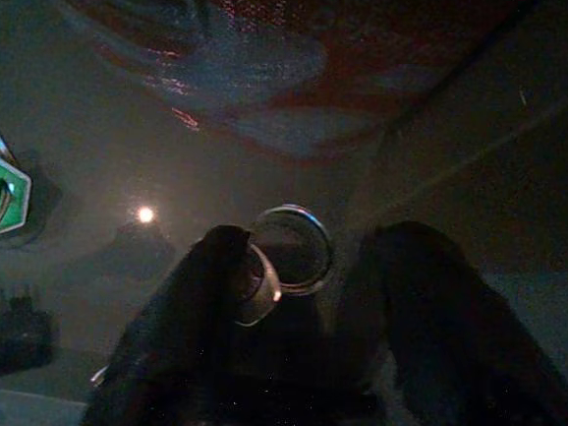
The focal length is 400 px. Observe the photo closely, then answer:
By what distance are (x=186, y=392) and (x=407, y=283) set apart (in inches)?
1.77

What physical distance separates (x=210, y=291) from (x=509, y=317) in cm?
5.3

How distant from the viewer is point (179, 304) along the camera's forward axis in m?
0.070

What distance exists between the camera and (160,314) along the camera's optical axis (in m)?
0.068

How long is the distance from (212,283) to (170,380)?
2.0 centimetres

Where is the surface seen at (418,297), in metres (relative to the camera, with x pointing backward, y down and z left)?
(-0.076, 0.016, -0.025)

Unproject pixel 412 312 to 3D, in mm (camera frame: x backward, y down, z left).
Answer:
(-75, 19, -24)

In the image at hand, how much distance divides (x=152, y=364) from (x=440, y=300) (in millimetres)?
51

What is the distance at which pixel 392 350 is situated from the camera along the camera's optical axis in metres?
0.080

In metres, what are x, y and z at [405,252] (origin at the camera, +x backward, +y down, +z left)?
(-0.084, 0.008, -0.026)

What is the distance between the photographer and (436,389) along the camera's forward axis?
6.6 cm

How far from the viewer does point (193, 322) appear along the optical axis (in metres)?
0.068

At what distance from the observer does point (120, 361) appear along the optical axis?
0.062 m

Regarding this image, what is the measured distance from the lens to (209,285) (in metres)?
0.075

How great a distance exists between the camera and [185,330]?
0.067m

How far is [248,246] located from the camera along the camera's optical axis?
0.103 metres

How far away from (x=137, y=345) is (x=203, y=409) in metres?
0.015
